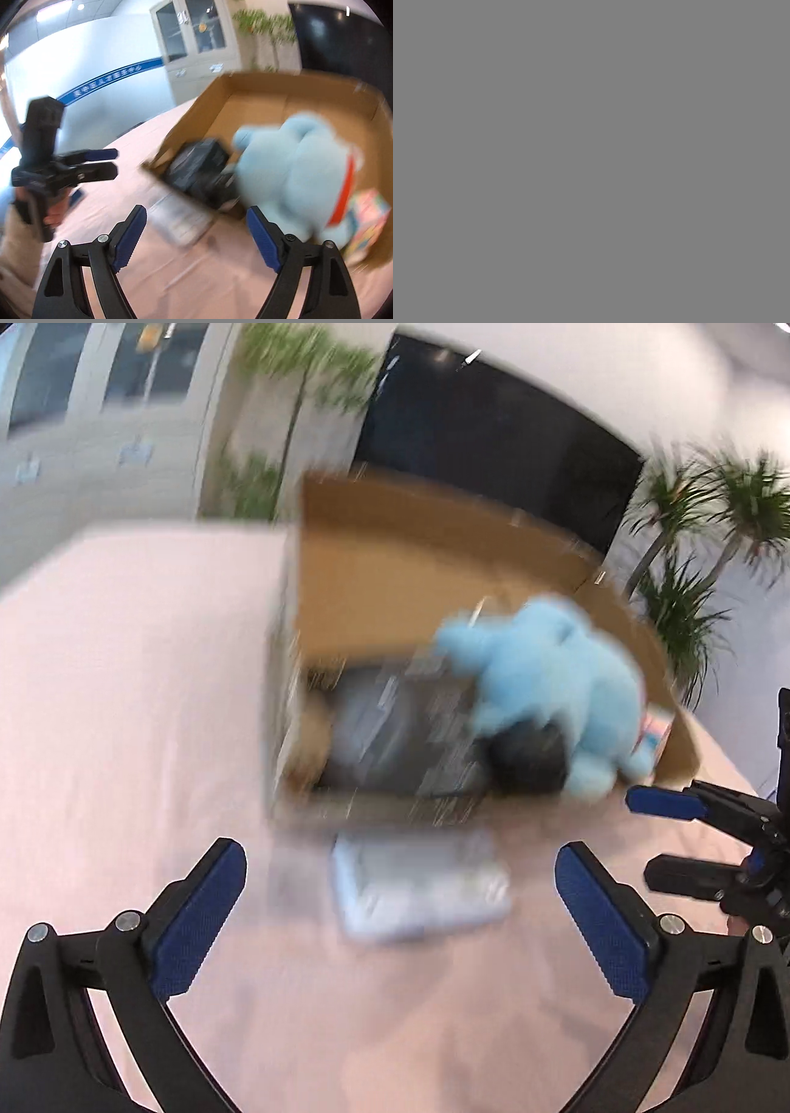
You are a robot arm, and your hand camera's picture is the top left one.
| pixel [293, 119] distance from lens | 19 cm |
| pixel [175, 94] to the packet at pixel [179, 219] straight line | 150 cm |
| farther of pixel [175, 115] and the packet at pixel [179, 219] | pixel [175, 115] |
